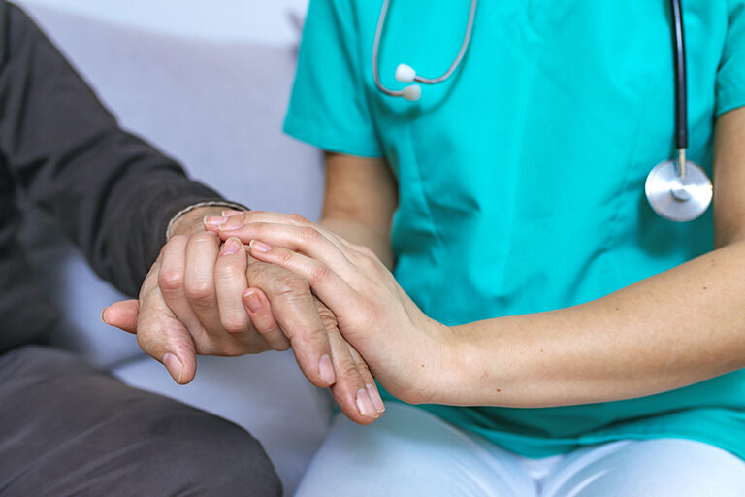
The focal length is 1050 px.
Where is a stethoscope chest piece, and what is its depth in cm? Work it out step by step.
Position in the image: (679, 191)
Edges: (647, 181), (710, 201)
Span in pixels = √((710 − 647)² + (201 − 181)²) = 66 px
Actual span ≈ 4.5 cm
Distance = focal length × actual span ÷ span in pixels = 1050 × 4.5 ÷ 66 = 71.6 cm
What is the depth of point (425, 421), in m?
0.80
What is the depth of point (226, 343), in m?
0.68
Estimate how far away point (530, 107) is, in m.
0.78
